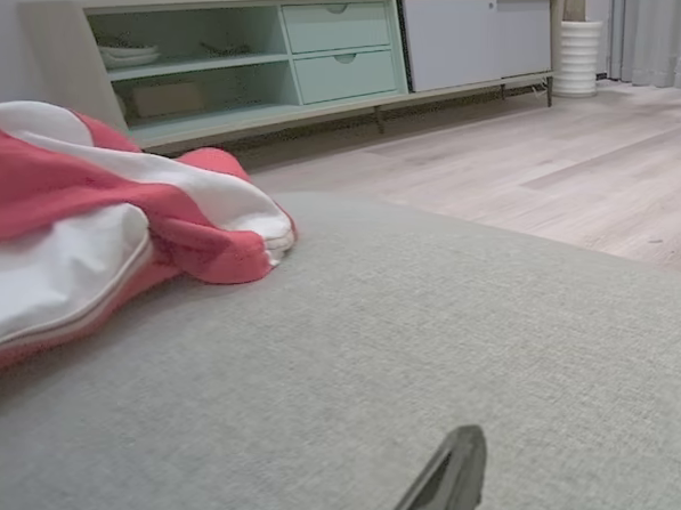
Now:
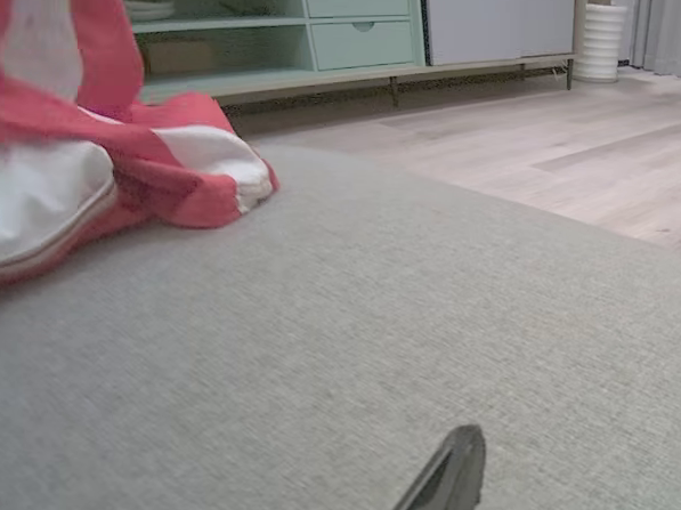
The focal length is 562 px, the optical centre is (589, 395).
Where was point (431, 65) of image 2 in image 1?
[414, 92]
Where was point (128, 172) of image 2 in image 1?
[159, 232]
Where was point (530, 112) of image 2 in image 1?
[514, 131]
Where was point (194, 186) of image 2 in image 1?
[224, 244]
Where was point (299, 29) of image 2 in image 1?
[282, 65]
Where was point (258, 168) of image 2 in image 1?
[281, 220]
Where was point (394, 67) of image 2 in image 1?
[377, 96]
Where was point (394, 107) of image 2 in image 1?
[379, 135]
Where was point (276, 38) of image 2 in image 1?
[260, 75]
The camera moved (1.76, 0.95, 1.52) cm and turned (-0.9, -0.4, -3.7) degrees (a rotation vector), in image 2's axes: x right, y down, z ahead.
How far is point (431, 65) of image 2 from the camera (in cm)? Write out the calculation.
Match in image 1: (414, 92)
Lens distortion: small
Without the rotation = (414, 92) rotated by (0.9, 0.4, 3.7) degrees = (437, 70)
Disparity in x = 437 - 431 = 6 px, too small to triangulate
Depth ≈ 213.3 cm
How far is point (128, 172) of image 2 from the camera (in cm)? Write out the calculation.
Match in image 1: (159, 232)
Lens distortion: too large to triangulate
Depth ≈ 27.0 cm
